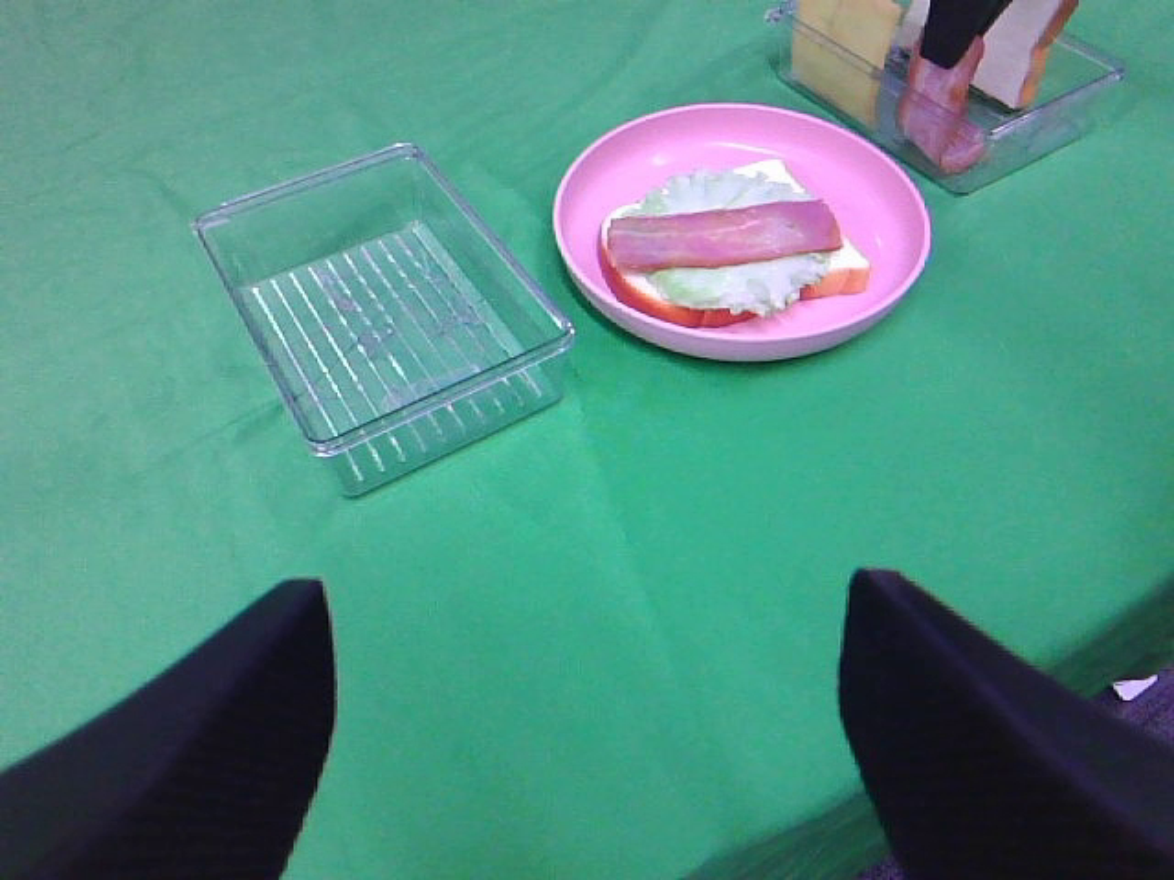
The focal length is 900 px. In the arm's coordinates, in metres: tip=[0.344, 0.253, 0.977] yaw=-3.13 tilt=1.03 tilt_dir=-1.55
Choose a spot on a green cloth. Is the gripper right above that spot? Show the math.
Green cloth: pixel (589, 609)
Going straight down, the gripper lands: below the picture
Error right in the picture ≈ 0.003 m
Error up in the picture ≈ 0.123 m
Picture right, in the arm's axes = (cos(yaw), sin(yaw)) = (cos(-3.13), sin(-3.13)) = (-1.000, -0.012)
Picture up, in the arm's axes = (-sin(yaw), cos(yaw)) = (0.012, -1.000)
Move = error right * picture right + error up * picture up = 0.003 * (-1.000, -0.012) + 0.123 * (0.012, -1.000) = (-0.002, -0.123) m
Target = tip + move = (0.344, 0.253) + (-0.002, -0.123) = (0.342, 0.130) m
Length of the move = sqrt((-0.002)^2 + (-0.123)^2) = 0.123 m
Lined up (within 0.02 m)? 0.123 >= 0.02, so no
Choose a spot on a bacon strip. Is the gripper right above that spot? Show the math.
Bacon strip: pixel (727, 237)
Going straight down, the gripper lands: below the picture
Error right in the picture ≈ 0.081 m
Error up in the picture ≈ 0.330 m
Picture right, in the arm's axes = (cos(yaw), sin(yaw)) = (cos(-3.13), sin(-3.13)) = (-1.000, -0.012)
Picture up, in the arm's axes = (-sin(yaw), cos(yaw)) = (0.012, -1.000)
Move = error right * picture right + error up * picture up = 0.081 * (-1.000, -0.012) + 0.330 * (0.012, -1.000) = (-0.077, -0.331) m
Target = tip + move = (0.344, 0.253) + (-0.077, -0.331) = (0.267, -0.078) m
Length of the move = sqrt((-0.077)^2 + (-0.331)^2) = 0.340 m
Lined up (within 0.02 m)? 0.340 >= 0.02, so no
